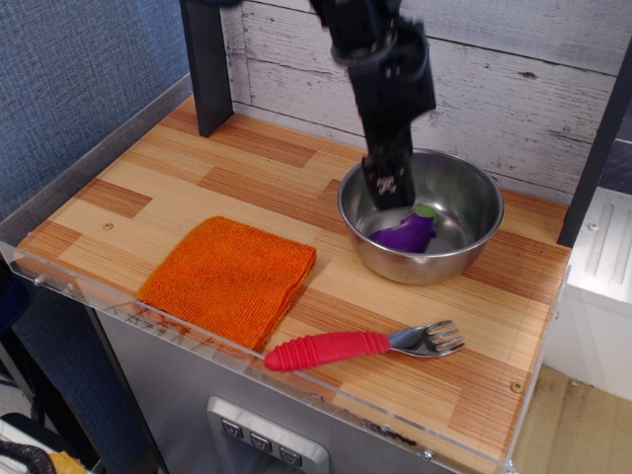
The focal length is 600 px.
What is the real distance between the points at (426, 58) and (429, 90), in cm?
2.1
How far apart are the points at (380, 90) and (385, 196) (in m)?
0.07
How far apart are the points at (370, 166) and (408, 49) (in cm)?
7.2
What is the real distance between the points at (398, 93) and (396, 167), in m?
0.04
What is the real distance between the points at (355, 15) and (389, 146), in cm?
7.6
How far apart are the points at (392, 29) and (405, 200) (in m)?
0.11
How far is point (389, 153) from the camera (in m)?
0.37
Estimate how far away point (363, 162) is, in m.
0.37
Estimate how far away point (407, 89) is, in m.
0.36
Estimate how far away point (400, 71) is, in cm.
35.2
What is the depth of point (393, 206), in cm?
40.7
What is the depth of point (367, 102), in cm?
36.9
